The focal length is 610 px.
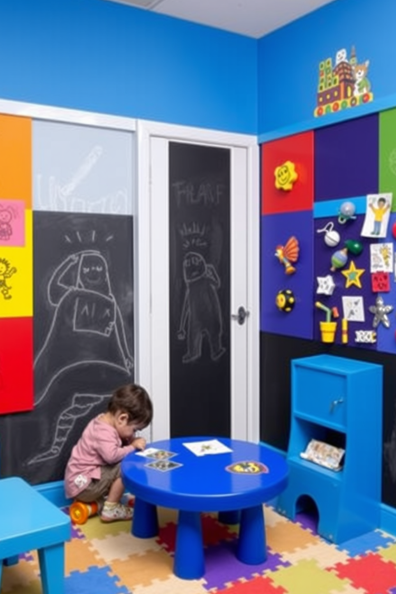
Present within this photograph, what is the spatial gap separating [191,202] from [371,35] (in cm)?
125

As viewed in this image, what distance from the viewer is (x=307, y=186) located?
10.8ft

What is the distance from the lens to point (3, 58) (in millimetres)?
2895

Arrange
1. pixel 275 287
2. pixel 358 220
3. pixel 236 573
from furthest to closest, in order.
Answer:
pixel 275 287
pixel 358 220
pixel 236 573

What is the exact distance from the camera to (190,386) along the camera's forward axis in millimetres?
3507

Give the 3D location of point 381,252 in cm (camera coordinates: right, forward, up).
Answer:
(86, 289, 21)

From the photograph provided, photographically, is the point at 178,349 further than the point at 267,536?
Yes

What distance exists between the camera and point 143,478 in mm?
2440

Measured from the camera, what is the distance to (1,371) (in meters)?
2.93

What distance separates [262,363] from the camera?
3.71 metres

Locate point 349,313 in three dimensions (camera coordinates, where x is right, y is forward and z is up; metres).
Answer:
(0.76, 3.07, -0.08)

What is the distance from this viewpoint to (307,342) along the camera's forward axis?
11.0 ft

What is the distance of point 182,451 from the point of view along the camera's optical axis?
2785mm

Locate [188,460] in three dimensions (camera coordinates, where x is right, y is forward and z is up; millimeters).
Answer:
(-40, 2664, -714)

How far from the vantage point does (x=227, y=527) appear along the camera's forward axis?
287cm

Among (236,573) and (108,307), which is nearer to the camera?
(236,573)

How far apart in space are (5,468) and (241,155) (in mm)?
2162

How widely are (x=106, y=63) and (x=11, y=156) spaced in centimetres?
73

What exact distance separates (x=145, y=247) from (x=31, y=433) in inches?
44.3

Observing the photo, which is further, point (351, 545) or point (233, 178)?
point (233, 178)

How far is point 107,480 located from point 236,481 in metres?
0.84

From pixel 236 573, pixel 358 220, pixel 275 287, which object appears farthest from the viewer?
pixel 275 287

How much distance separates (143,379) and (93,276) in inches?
24.6
